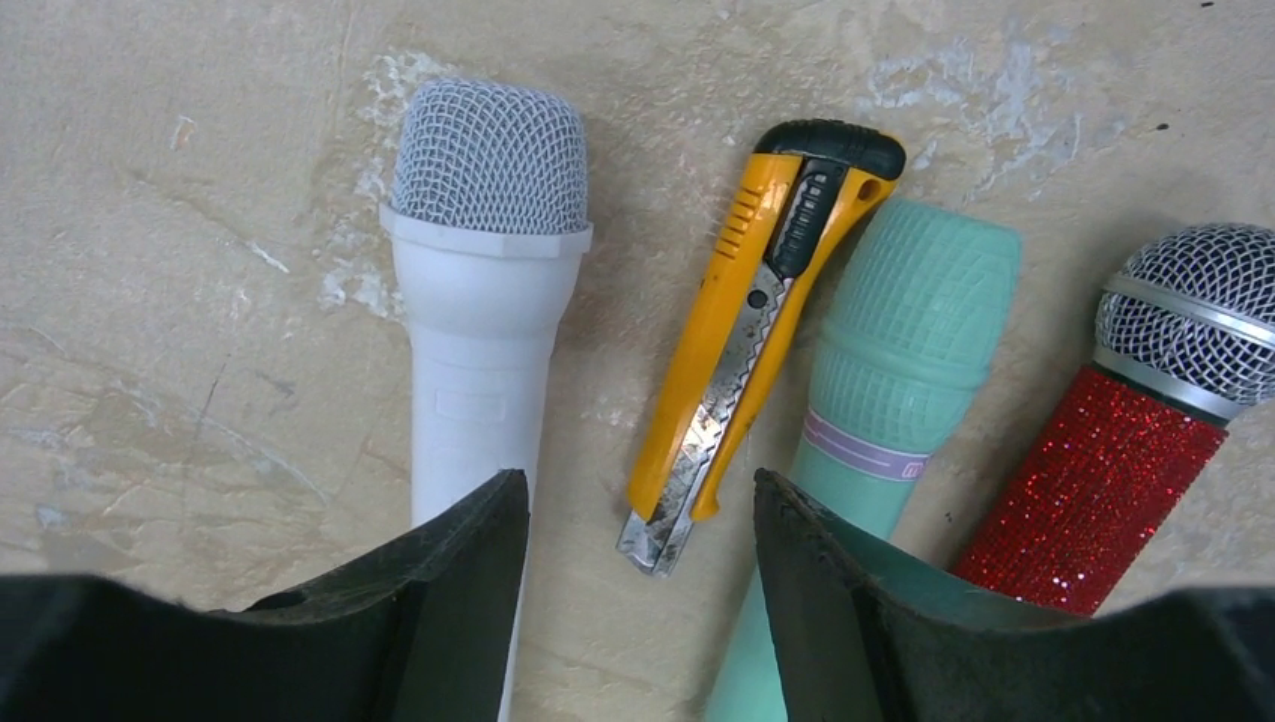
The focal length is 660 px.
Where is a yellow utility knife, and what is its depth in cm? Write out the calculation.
Pixel: (748, 339)
Edge pixels: (616, 548), (848, 123)
Span in pixels = √((848 − 616)² + (548 − 123)²) = 484 px
Real span ≈ 14.0 cm
Depth = focal length × real span / span in pixels = 660 × 14.0 / 484 = 19.1 cm
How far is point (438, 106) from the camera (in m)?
0.135
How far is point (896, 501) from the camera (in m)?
0.182
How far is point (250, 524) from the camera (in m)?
0.207
